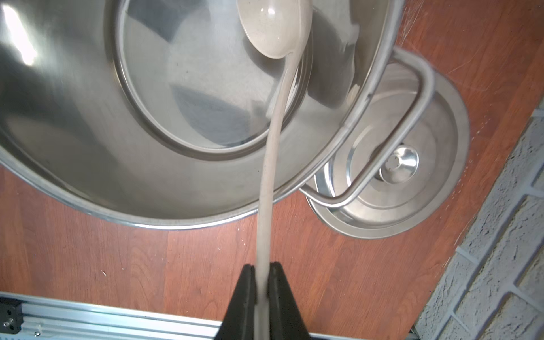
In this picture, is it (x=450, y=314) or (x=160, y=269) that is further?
(x=450, y=314)

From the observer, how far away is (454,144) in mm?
292

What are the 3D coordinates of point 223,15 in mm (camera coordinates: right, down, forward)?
(-51, -176, 235)

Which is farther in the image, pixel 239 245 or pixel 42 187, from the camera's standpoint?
pixel 239 245

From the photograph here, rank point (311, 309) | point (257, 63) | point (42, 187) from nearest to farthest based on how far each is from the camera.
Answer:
1. point (42, 187)
2. point (257, 63)
3. point (311, 309)

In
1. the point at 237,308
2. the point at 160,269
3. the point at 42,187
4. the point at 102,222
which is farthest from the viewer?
the point at 160,269

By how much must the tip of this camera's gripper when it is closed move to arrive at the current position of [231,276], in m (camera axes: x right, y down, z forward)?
(-0.063, 0.135, 0.257)

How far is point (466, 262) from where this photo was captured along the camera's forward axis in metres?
0.380

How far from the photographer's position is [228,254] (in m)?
0.339

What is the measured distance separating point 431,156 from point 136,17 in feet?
1.458

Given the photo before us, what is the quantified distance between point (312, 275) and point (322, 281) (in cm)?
2.5

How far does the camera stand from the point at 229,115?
266mm

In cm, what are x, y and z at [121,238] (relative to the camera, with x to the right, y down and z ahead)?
(-24.2, 11.0, 32.0)

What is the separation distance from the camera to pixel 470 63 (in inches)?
10.59

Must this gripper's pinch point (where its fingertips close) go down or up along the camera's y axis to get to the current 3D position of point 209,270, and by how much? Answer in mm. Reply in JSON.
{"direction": "down", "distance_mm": 123}

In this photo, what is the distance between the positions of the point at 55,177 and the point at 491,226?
61.3cm

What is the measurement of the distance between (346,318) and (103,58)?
580 mm

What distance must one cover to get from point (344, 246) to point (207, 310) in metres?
0.290

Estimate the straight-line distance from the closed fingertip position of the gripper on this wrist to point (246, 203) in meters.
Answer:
0.053

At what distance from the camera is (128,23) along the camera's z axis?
0.232 metres

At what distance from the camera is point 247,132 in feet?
0.895

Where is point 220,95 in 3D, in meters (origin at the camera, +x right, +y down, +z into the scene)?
(-0.061, -0.093, 0.259)

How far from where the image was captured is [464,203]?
33.4 cm

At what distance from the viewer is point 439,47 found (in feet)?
0.859

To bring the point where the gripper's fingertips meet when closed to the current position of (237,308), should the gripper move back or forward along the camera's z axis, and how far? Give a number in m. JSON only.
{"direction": "back", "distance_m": 0.028}

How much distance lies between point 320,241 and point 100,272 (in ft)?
1.299

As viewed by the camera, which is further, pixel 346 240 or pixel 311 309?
pixel 311 309
